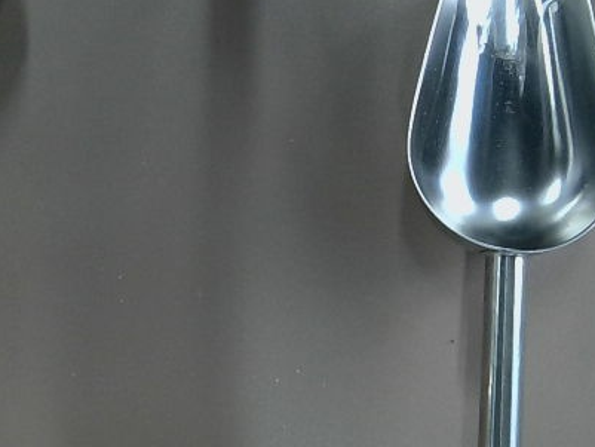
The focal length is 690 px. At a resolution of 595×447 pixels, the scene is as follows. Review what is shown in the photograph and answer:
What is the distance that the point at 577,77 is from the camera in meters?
0.319

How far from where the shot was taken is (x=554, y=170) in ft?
1.034

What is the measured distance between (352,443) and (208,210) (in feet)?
0.453

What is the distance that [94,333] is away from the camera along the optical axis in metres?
0.348

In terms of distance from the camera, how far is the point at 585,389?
338 millimetres

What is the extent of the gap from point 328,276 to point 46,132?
15.9 cm

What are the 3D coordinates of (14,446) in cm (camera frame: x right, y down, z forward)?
(-14.2, 11.2, 34.6)

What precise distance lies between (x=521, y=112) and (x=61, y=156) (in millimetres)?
227

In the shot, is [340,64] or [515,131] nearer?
[515,131]

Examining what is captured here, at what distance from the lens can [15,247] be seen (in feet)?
1.152

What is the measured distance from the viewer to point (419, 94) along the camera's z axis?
31.5 cm

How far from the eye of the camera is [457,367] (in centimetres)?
34.1

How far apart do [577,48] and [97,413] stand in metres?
0.294

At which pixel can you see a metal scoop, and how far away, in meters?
(514, 161), 0.322 meters

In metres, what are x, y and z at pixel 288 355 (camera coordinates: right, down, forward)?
(-0.004, 0.067, 0.344)

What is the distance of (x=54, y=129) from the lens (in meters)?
0.354

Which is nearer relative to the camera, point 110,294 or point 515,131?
point 515,131
